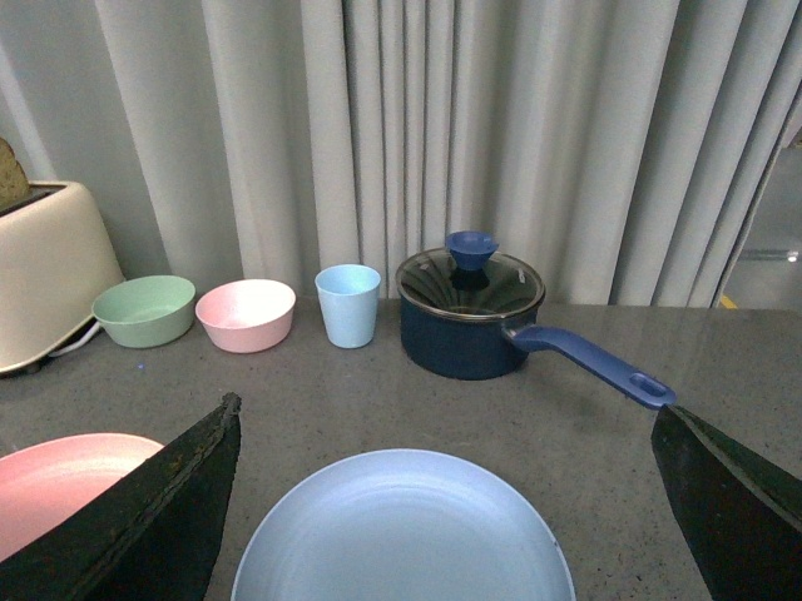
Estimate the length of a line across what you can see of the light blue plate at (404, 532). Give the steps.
Real size ≈ 20.6 cm
Edge pixels: (261, 524), (545, 524)
Size in the image = 545 − 261 = 284 px
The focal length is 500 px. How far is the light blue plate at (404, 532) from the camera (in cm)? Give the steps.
Depth = focal length × real size ÷ size in the image = 500 × 20.6 ÷ 284 = 36.3 cm
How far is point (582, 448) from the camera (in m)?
0.47
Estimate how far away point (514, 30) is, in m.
0.56
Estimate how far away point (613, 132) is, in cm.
58.6
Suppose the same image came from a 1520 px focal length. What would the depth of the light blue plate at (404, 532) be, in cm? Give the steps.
Depth = focal length × real size ÷ size in the image = 1520 × 20.6 ÷ 284 = 110.3 cm
